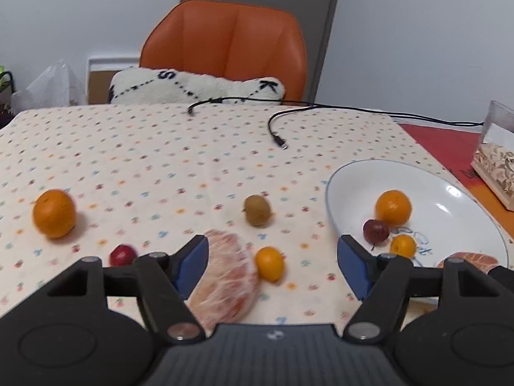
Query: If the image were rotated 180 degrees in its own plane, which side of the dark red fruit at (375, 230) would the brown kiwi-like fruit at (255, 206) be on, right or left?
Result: right
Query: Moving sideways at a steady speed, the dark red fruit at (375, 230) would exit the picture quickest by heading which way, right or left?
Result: right
